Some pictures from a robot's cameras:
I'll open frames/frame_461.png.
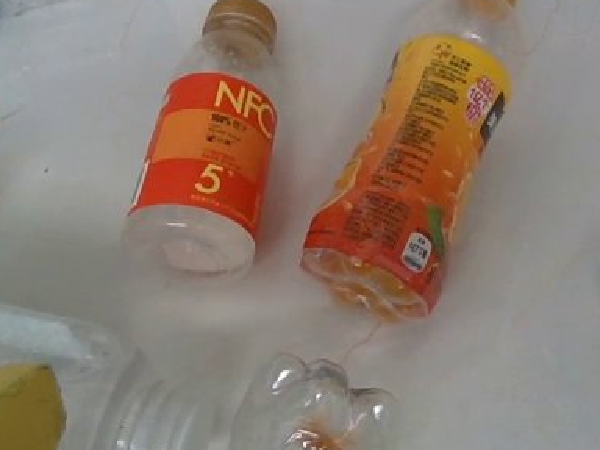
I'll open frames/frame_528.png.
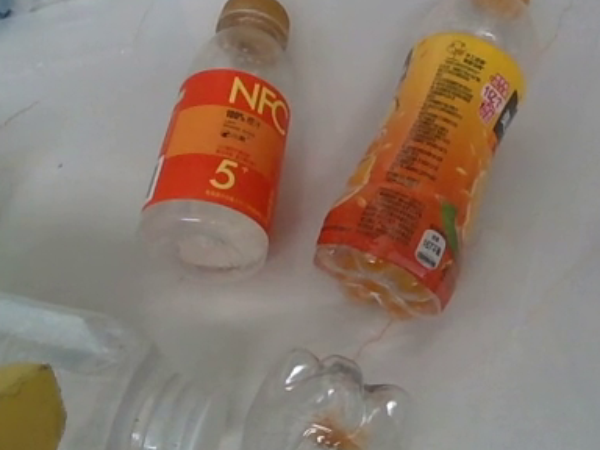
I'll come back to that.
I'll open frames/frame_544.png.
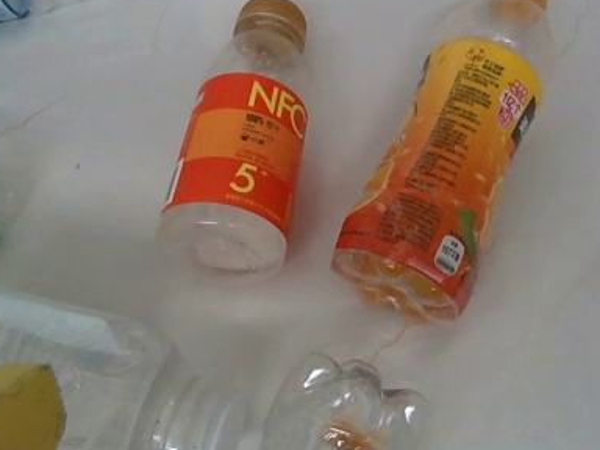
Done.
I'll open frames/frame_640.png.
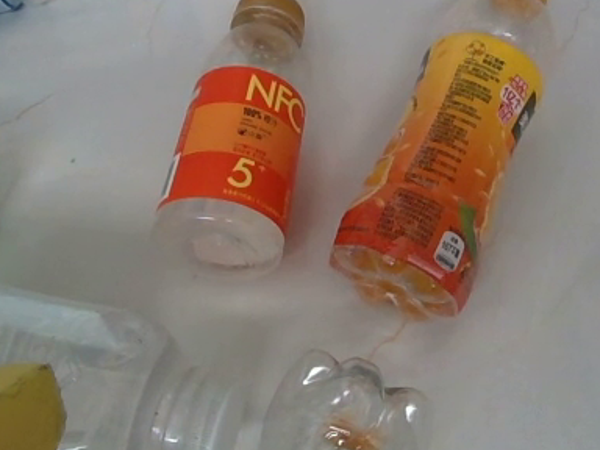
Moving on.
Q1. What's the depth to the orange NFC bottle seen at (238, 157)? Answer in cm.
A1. 26.8 centimeters

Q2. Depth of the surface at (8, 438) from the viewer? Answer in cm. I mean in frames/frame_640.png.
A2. 8.8 centimeters

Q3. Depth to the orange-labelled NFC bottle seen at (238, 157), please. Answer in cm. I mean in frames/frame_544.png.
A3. 27.2 centimeters

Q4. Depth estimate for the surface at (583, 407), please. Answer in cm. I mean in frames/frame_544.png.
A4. 26.6 centimeters

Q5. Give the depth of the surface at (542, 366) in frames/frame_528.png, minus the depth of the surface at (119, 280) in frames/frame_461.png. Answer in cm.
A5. -4.4 centimeters

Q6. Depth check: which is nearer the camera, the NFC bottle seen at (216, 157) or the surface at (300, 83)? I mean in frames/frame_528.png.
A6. The NFC bottle seen at (216, 157)

